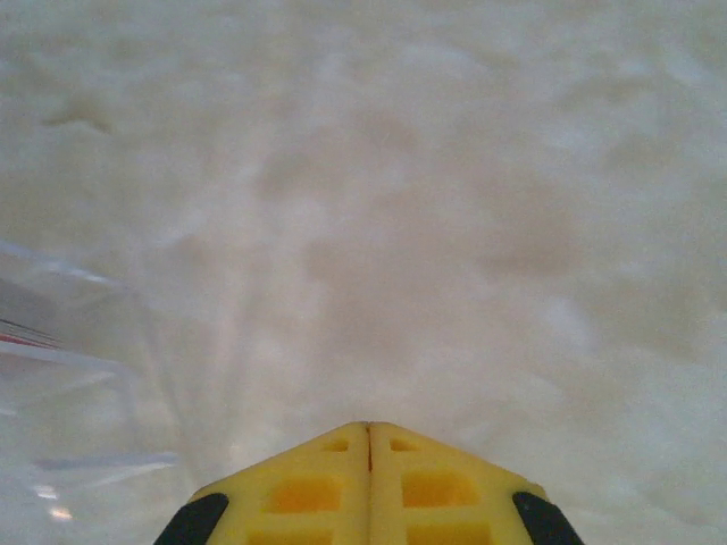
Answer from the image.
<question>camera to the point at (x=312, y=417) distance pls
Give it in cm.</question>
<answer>Estimated at 15.0 cm.</answer>
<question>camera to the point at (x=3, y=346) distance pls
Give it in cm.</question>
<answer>Estimated at 16.9 cm.</answer>
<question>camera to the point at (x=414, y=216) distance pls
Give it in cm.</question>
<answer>Estimated at 14.4 cm.</answer>
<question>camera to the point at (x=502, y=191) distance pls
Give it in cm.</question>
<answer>Estimated at 13.9 cm.</answer>
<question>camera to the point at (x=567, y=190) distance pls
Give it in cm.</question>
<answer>Estimated at 13.6 cm.</answer>
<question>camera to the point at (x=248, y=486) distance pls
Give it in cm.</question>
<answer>Estimated at 6.6 cm.</answer>
